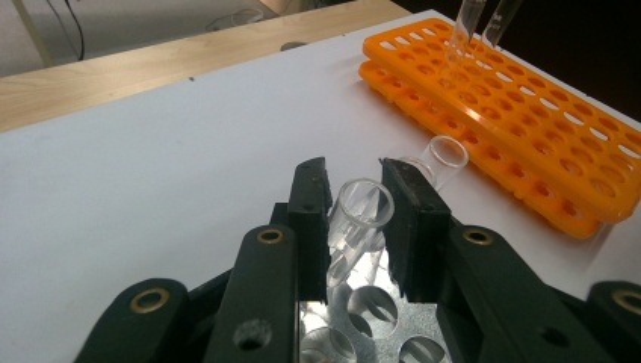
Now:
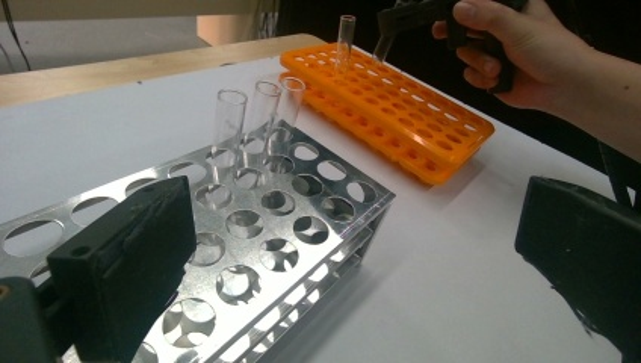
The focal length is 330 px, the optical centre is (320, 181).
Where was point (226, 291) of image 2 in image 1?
out of view
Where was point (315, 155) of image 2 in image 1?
hidden
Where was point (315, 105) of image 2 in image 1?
[403, 106]
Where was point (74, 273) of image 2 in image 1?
on the gripper
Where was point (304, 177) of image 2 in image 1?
hidden
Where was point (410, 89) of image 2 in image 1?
[536, 90]
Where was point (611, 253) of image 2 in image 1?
on the gripper
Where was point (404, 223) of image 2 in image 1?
hidden
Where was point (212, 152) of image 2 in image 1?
hidden
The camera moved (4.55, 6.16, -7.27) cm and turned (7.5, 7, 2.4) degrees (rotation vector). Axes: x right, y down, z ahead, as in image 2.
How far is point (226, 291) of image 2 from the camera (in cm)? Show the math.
In image 1: out of view, so can't triangulate
Depth by eye ≈ 13.4 cm
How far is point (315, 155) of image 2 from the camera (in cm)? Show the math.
In image 1: hidden, so can't triangulate
Depth by eye ≈ 22.5 cm
